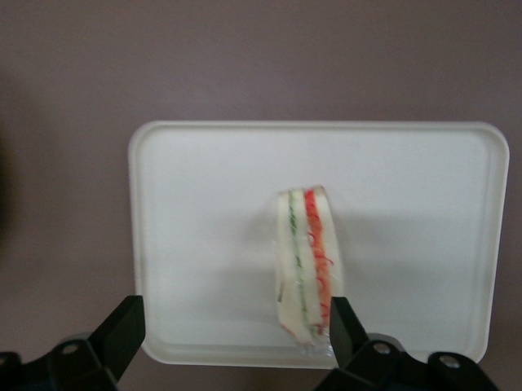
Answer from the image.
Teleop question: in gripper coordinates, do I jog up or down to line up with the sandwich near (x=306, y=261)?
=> Down
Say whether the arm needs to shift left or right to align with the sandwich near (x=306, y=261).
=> Right
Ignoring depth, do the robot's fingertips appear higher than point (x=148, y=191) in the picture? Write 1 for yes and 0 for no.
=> 0
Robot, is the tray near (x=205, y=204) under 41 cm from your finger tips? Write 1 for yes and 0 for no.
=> 1
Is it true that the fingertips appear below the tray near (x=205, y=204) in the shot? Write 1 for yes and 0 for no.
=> 1
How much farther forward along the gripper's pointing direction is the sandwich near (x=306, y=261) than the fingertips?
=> 12.5 cm
